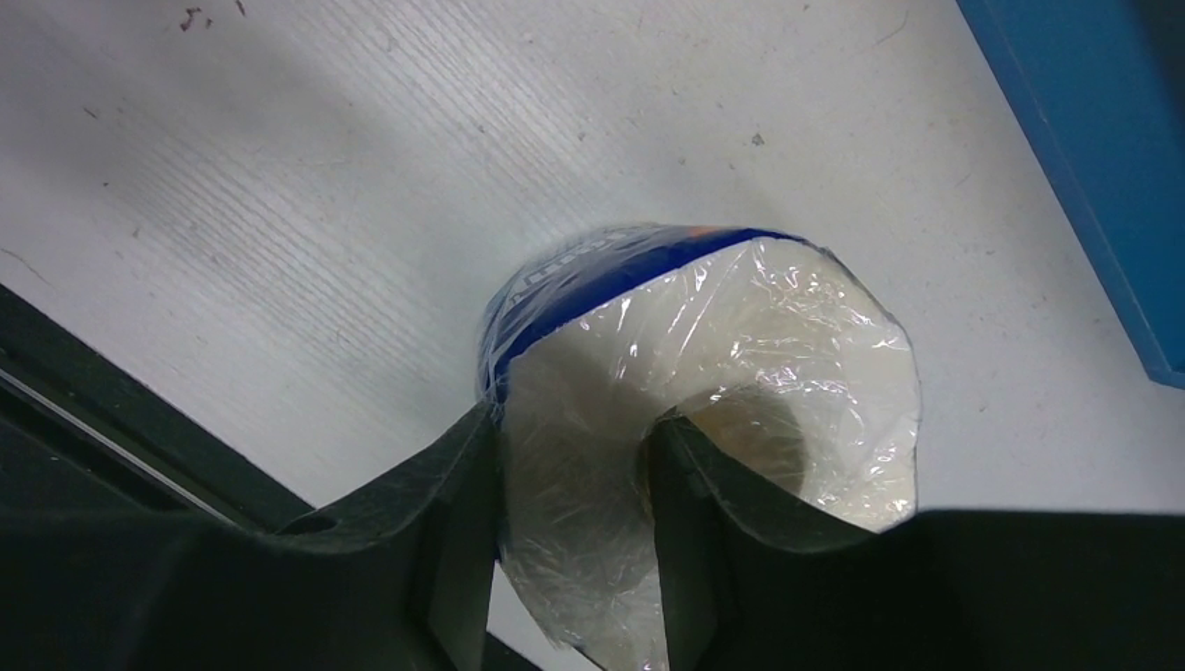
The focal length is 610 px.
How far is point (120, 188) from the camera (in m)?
0.201
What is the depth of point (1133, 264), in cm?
26.4
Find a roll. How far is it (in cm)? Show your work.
Pixel: (713, 322)
Endpoints: (506, 522), (870, 295)
Apparent size = √((870 − 506)² + (522 − 295)²) = 429 px
Real size ≈ 9.1 cm
Distance from the camera = focal length × real size ÷ apparent size = 610 × 9.1 ÷ 429 = 12.9 cm
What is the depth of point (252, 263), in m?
0.213
